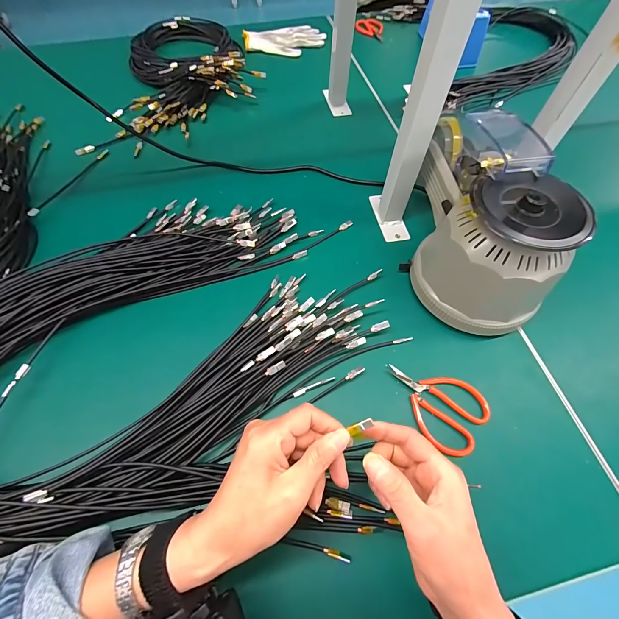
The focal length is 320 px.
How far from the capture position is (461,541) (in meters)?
0.205

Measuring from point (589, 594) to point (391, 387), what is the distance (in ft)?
6.213

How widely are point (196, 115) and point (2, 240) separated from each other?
401mm

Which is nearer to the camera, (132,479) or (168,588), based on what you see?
(168,588)

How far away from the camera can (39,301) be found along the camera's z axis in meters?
0.398

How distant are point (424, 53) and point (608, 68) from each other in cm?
20.8

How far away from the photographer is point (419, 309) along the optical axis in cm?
41.5

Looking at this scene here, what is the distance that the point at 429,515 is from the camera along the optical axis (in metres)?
0.207

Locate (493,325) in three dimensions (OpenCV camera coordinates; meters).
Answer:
(0.220, 0.020, 0.377)

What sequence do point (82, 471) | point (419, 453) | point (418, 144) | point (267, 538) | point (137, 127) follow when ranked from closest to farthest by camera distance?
1. point (267, 538)
2. point (419, 453)
3. point (82, 471)
4. point (418, 144)
5. point (137, 127)

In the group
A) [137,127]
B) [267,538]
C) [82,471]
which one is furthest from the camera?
[137,127]

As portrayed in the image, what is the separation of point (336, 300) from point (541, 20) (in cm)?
107.0

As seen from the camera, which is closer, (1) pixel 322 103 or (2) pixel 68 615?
(2) pixel 68 615

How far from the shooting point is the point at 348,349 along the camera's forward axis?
14.94 inches

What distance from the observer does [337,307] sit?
40.8 cm

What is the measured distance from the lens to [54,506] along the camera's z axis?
284 mm

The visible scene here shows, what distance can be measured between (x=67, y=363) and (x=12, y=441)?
0.303 feet

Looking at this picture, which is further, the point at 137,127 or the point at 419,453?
the point at 137,127

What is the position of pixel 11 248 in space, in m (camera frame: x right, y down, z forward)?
(-0.423, -0.087, 0.450)

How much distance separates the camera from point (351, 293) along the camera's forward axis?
1.396 feet

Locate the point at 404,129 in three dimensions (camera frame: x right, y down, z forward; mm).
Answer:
(114, -215, 376)

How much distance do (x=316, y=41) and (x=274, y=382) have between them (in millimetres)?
865

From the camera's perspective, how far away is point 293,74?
0.689 meters
